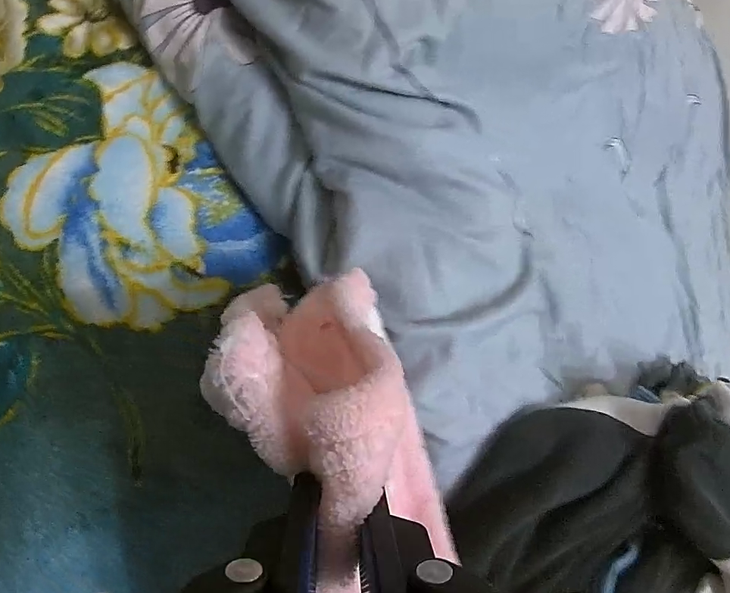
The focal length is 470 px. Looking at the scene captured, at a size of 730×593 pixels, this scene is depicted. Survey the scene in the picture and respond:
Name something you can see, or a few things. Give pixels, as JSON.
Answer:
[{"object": "fluffy pink fleece garment", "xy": [324, 408]}]

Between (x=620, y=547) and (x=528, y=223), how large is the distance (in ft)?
0.81

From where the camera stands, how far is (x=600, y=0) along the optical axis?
1.192 ft

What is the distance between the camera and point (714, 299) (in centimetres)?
65.1

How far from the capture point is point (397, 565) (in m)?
0.07

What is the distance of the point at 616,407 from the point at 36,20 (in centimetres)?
46.6

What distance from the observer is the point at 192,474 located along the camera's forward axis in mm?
218

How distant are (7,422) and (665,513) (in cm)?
37.5

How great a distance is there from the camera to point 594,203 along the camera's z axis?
445 mm

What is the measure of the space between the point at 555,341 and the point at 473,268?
6.08 inches

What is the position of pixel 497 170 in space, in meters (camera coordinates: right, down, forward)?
(0.073, -0.070, 0.244)

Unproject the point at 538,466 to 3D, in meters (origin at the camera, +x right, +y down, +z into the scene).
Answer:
(0.090, 0.083, 0.213)

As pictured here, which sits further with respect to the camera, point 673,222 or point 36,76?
point 673,222

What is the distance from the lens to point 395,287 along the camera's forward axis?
0.679 feet

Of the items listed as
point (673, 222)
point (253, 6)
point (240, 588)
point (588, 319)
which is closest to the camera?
point (240, 588)

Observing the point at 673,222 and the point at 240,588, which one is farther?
the point at 673,222

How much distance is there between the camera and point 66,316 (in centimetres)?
20.5

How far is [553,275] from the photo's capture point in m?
0.36
